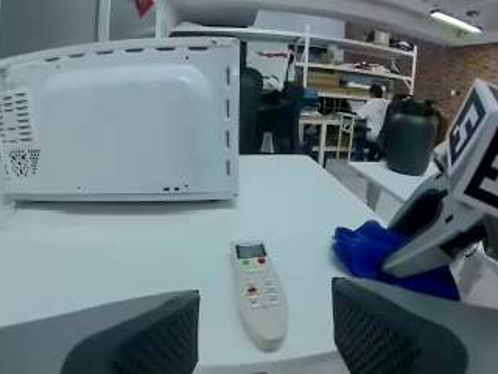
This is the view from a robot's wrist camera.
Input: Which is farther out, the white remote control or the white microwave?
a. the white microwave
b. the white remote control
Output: a
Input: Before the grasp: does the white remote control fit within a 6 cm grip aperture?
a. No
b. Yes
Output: b
